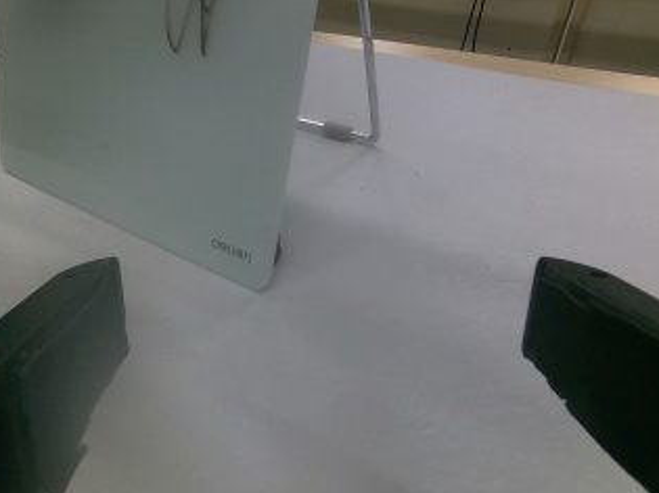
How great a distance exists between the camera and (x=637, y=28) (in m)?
1.200

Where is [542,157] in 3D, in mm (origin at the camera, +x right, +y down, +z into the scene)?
(129, -54, 291)

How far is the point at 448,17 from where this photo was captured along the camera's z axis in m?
1.337

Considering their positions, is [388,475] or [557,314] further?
[388,475]

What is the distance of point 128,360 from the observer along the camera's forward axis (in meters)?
0.165

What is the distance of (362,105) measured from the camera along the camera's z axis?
0.352m

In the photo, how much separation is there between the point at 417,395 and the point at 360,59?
35.1cm

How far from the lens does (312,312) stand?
0.611ft

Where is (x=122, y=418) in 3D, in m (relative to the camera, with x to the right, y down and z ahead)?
(-0.070, 0.059, 0.147)

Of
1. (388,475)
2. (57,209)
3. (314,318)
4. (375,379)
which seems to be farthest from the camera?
(57,209)

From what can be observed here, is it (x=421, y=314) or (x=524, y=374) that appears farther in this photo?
(x=421, y=314)

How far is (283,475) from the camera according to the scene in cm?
13.6

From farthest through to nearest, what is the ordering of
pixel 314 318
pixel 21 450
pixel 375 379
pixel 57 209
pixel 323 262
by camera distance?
1. pixel 57 209
2. pixel 323 262
3. pixel 314 318
4. pixel 375 379
5. pixel 21 450

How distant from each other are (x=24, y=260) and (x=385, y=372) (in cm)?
17.9

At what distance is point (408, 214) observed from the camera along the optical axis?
9.47 inches

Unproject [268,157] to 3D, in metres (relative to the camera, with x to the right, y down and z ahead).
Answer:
(-0.024, -0.035, 0.176)

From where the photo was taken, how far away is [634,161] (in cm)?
28.9

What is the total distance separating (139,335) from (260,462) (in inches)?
2.86

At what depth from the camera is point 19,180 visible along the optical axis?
10.39 inches

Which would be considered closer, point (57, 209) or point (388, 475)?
point (388, 475)

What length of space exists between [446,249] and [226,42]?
132 mm

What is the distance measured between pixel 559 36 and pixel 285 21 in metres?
1.351

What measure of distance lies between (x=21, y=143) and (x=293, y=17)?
0.196 meters
